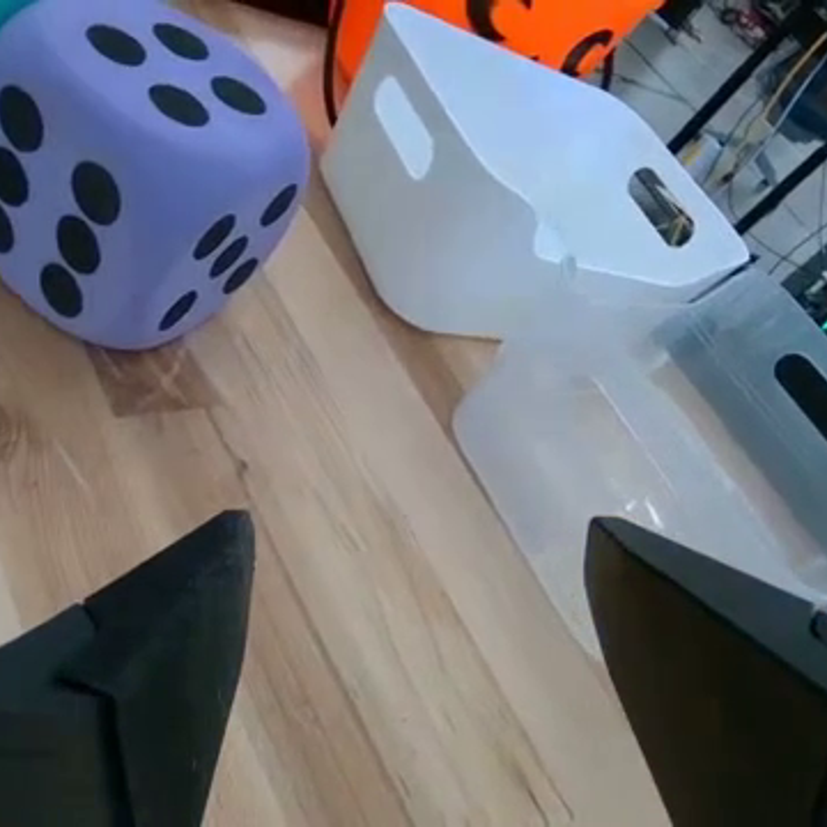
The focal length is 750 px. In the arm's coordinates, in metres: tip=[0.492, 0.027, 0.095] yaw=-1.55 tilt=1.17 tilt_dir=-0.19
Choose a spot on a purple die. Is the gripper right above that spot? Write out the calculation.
Purple die: pixel (134, 157)
Spot straight below the gripper: (190, 769)
Offset right in the picture ≈ -0.060 m
Offset up in the picture ≈ 0.115 m
Picture right, in the arm's axes = (cos(yaw), sin(yaw)) = (cos(-1.55), sin(-1.55)) = (0.021, -1.000)
Picture up, in the arm's axes = (-sin(yaw), cos(yaw)) = (1.000, 0.021)
Move = offset right × picture right + offset up × picture up = -0.060 × (0.021, -1.000) + 0.115 × (1.000, 0.021) = (0.114, 0.062) m
Target = tip + move = (0.492, 0.027) + (0.114, 0.062) = (0.606, 0.089) m
Length of the move = √(0.114² + 0.062²) = 0.130 m
Lined up (within 0.02 m)? 0.130 ≥ 0.02, so no
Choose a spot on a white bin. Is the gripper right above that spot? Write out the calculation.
White bin: pixel (439, 175)
Spot straight below the gripper: (190, 769)
Offset right in the picture ≈ 0.045 m
Offset up in the picture ≈ 0.212 m
Picture right, in the arm's axes = (cos(yaw), sin(yaw)) = (cos(-1.55), sin(-1.55)) = (0.021, -1.000)
Picture up, in the arm's axes = (-sin(yaw), cos(yaw)) = (1.000, 0.021)
Move = offset right × picture right + offset up × picture up = 0.045 × (0.021, -1.000) + 0.212 × (1.000, 0.021) = (0.213, -0.041) m
Target = tip + move = (0.492, 0.027) + (0.213, -0.041) = (0.705, -0.014) m
Length of the move = √(0.213² + (-0.041)²) = 0.217 m
Lined up (within 0.02 m)? 0.217 ≥ 0.02, so no
